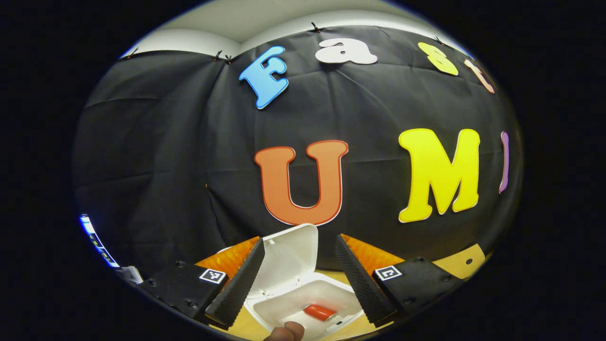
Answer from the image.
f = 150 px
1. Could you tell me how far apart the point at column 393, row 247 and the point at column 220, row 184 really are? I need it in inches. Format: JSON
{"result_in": 26.3}
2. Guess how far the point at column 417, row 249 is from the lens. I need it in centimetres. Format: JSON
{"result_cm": 32.4}
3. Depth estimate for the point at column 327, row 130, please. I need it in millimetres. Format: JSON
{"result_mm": 413}
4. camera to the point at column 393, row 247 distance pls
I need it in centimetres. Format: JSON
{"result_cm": 35.3}
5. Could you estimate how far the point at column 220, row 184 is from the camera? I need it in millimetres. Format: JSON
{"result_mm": 543}
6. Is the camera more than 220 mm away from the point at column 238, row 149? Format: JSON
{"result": true}
